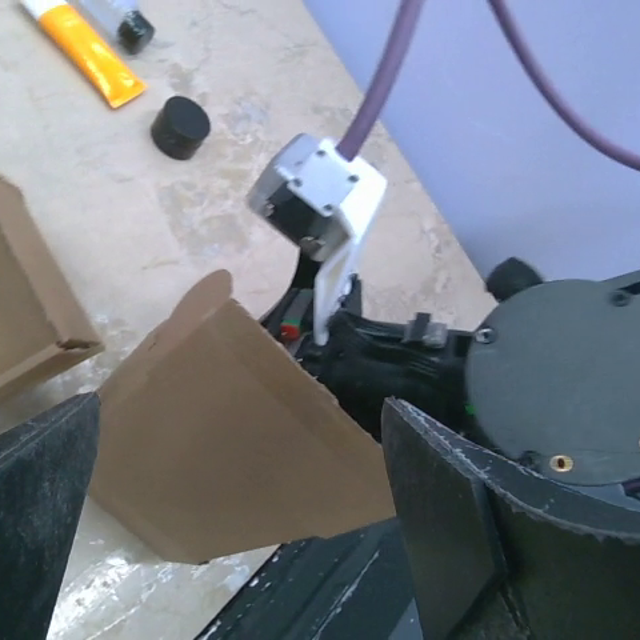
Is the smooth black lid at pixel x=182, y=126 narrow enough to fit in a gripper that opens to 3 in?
yes
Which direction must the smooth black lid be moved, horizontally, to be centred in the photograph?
right
